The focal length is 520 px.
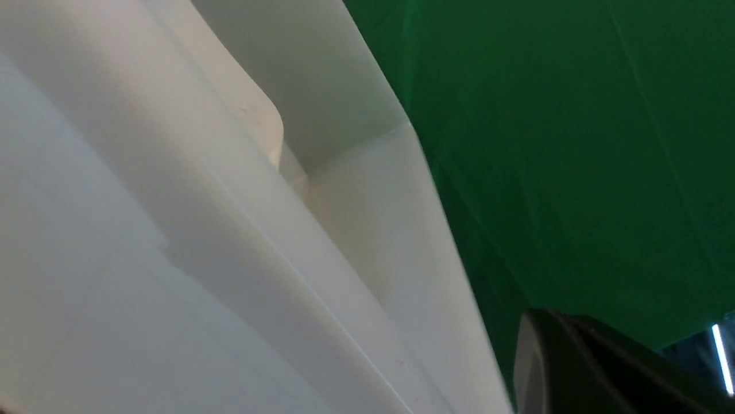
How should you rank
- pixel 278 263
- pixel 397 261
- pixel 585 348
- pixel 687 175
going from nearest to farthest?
pixel 585 348, pixel 278 263, pixel 397 261, pixel 687 175

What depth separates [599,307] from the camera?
80.2 cm

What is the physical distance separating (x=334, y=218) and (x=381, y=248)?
0.085 meters

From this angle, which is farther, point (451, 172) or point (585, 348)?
point (451, 172)

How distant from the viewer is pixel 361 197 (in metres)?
0.532

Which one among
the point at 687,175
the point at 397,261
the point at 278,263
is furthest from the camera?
the point at 687,175

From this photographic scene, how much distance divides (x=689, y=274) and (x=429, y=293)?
1.855ft

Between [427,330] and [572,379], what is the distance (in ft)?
0.962

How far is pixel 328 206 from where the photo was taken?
1.793 feet

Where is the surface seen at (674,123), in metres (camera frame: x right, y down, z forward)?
(0.378, -0.112, 0.647)

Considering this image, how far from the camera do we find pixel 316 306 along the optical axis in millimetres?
115

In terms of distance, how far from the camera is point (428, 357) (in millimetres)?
354

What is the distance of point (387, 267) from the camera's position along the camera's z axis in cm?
43.6

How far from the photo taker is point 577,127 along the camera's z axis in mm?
652

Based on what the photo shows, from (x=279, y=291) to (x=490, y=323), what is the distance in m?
0.759

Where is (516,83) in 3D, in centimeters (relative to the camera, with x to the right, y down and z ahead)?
(17.6, -15.6, 62.2)

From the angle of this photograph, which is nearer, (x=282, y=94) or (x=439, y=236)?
(x=439, y=236)

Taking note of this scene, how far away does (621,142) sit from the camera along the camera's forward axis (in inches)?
26.04

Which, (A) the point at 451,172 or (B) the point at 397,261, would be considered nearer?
(B) the point at 397,261

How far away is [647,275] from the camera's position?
0.769 metres

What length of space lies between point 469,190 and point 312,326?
1.976 ft

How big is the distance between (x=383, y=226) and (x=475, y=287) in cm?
35.5

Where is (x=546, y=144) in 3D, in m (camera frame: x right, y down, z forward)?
(0.226, -0.089, 0.663)
